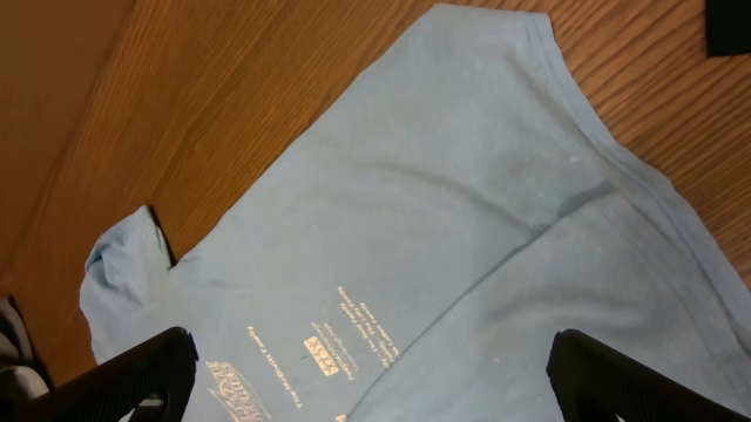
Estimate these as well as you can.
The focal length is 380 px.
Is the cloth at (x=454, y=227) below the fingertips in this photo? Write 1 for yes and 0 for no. 0.
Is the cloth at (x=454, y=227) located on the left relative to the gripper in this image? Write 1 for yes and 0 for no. 0
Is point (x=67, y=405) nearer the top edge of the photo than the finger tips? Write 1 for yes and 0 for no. 0.
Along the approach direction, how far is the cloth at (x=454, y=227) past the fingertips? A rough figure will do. The approach-axis offset between the TCP and the cloth at (x=454, y=227) is 8 in.
